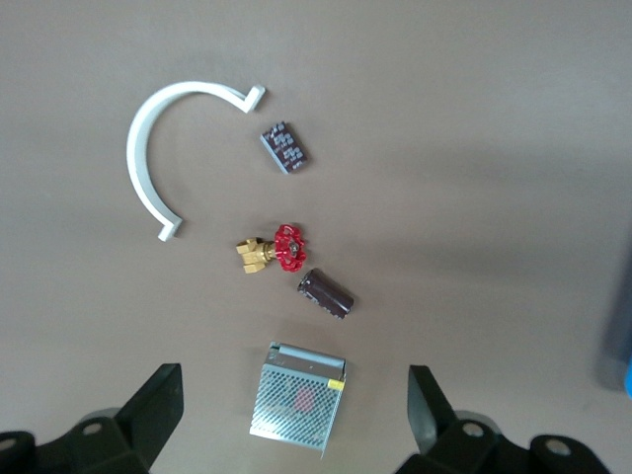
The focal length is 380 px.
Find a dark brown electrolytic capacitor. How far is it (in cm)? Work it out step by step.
Location: (317, 285)
Edges: (303, 277), (350, 308)
Apparent span = sqrt((350 - 303)^2 + (308 - 277)^2) = 56 px
Real span ≈ 6.4 cm
Distance from the camera = focal length * real span / apparent span = 380 * 6.4 / 56 = 43.4 cm
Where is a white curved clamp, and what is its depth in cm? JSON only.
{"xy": [141, 125], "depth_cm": 39.9}
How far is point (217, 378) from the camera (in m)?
0.512
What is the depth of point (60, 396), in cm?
54.4
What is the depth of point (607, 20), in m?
0.348
